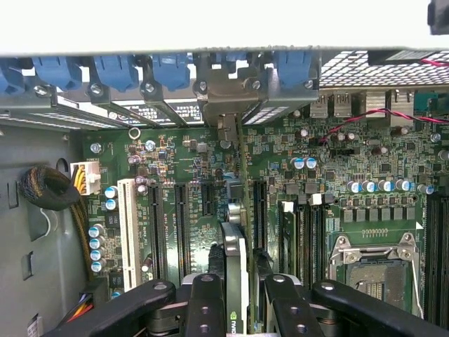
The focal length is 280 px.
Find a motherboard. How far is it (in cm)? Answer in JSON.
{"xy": [334, 210], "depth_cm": 22.3}
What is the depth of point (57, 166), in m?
0.191
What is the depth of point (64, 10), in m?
0.062
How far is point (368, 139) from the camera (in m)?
0.220
